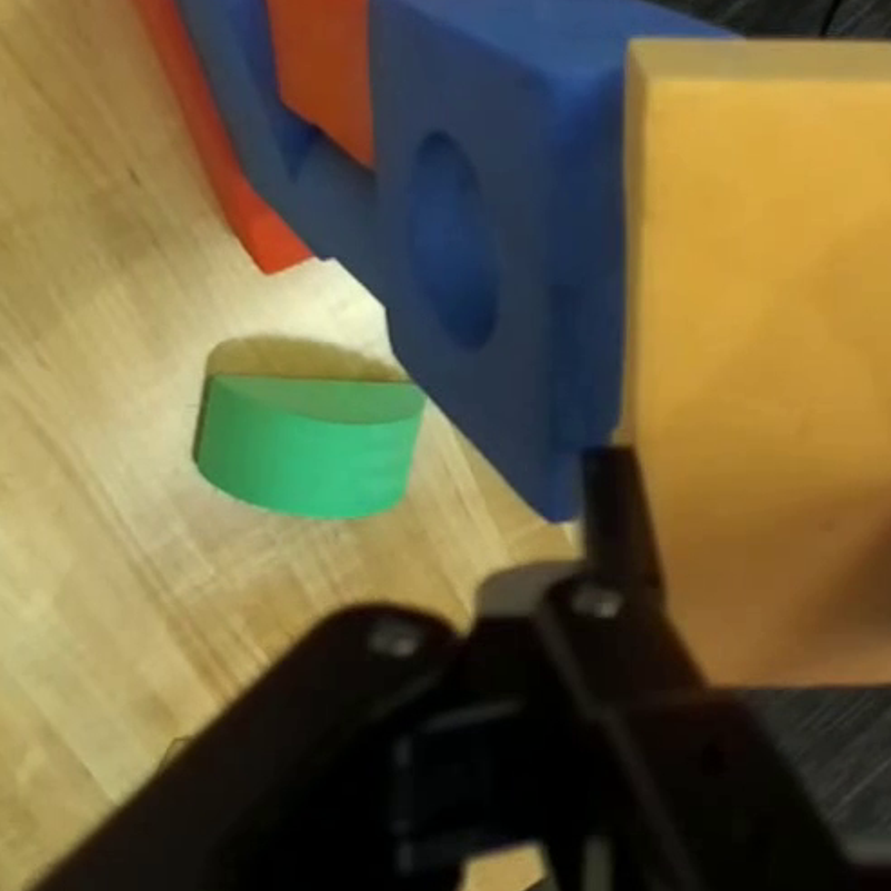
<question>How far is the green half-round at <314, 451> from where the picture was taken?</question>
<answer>I'd estimate 46.0 centimetres.</answer>
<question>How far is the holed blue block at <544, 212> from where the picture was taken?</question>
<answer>I'd estimate 19.5 centimetres.</answer>
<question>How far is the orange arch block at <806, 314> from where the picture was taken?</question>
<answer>I'd estimate 16.5 centimetres.</answer>
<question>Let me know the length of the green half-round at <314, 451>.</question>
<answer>My estimate is 7.7 centimetres.</answer>
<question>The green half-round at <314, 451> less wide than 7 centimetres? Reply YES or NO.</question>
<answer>YES</answer>
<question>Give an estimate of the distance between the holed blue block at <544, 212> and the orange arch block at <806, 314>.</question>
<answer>Close to 4.7 centimetres.</answer>
